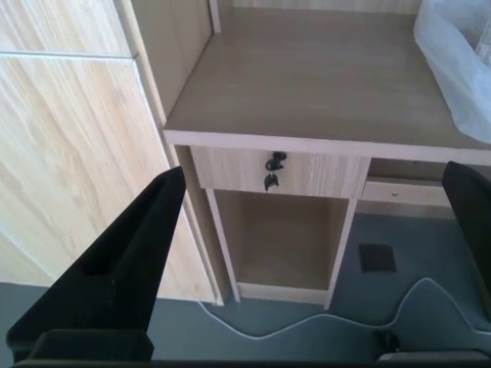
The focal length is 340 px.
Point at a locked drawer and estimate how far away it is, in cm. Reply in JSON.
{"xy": [234, 169], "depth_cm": 56.6}
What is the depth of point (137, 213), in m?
0.102
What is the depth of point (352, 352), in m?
0.970
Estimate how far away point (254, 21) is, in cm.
73.3
